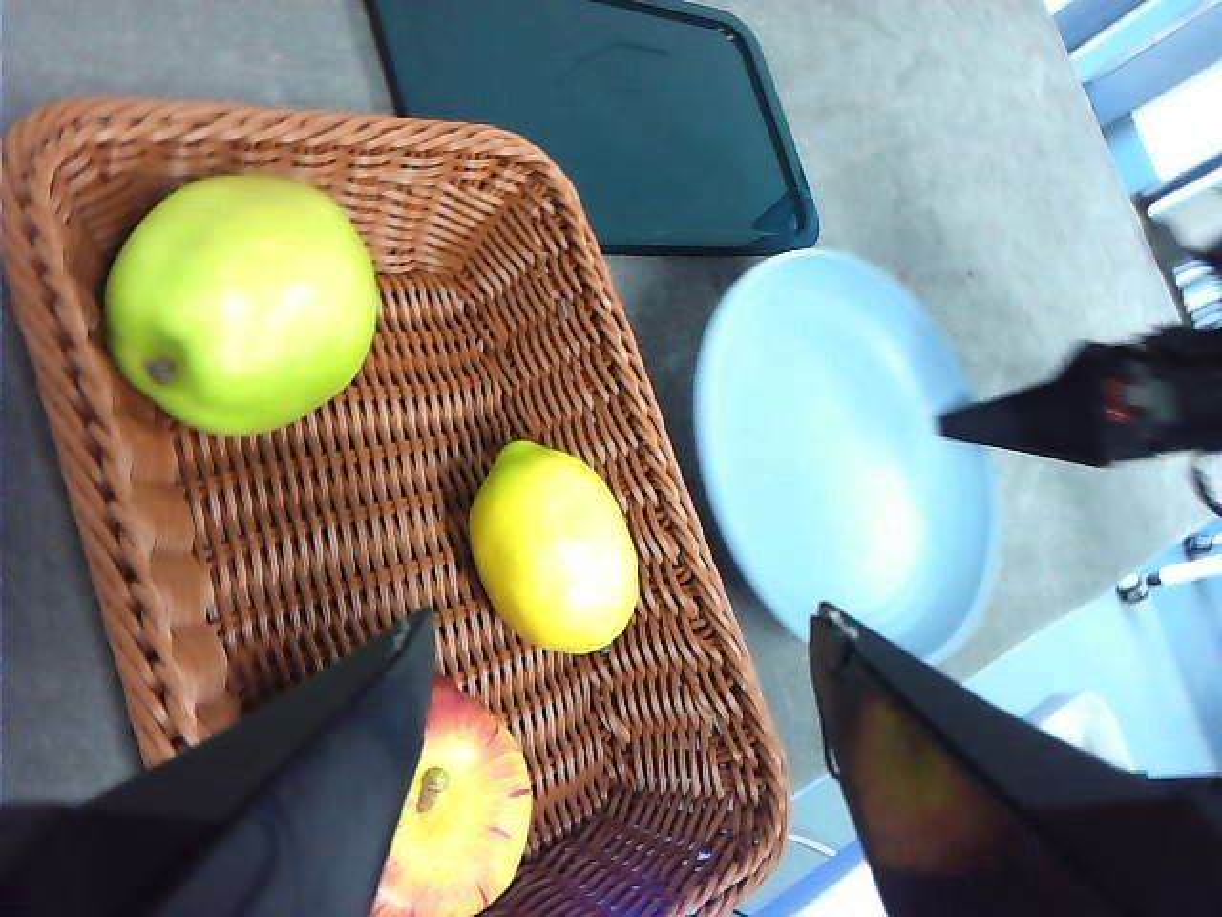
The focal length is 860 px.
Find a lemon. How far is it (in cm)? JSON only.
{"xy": [552, 545], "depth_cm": 29.3}
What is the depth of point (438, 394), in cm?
34.5
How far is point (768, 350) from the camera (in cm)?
46.6
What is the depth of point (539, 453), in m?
0.309
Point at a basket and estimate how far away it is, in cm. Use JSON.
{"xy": [669, 631], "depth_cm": 33.3}
